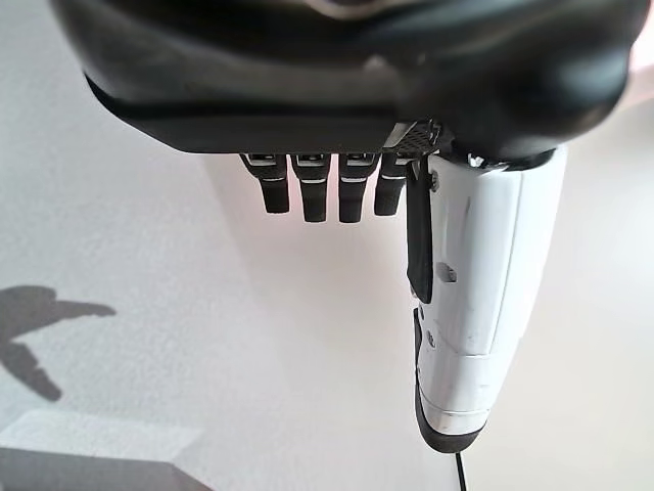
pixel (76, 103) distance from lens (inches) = 26.4
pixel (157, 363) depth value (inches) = 25.9
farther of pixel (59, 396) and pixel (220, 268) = pixel (220, 268)
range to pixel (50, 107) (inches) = 24.8
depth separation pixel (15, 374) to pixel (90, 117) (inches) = 8.1
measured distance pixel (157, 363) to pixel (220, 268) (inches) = 10.7
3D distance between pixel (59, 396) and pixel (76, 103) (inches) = 21.8
